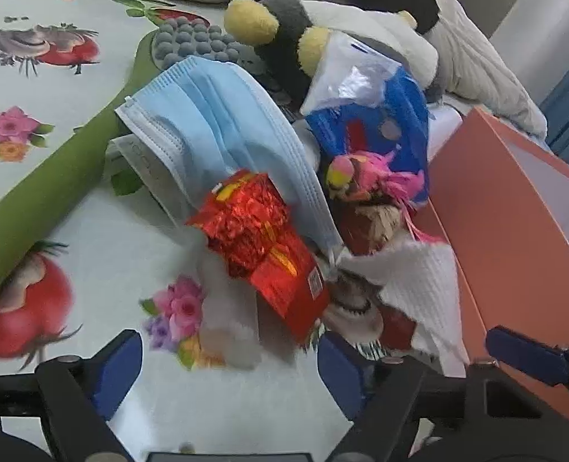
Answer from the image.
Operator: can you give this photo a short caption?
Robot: a robot gripper reaching toward a jumble of colorful items on a flowery tablecloth.
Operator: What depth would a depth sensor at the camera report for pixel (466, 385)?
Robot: about 3.4 in
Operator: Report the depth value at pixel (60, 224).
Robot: about 8.6 in
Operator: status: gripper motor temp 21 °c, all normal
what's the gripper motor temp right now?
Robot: 21 °c
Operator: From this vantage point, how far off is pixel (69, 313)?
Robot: about 7.5 in
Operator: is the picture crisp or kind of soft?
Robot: kind of soft and a bit blurry
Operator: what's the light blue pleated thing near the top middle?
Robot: it looks like a disposable face mask.
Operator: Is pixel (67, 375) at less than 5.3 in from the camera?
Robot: yes
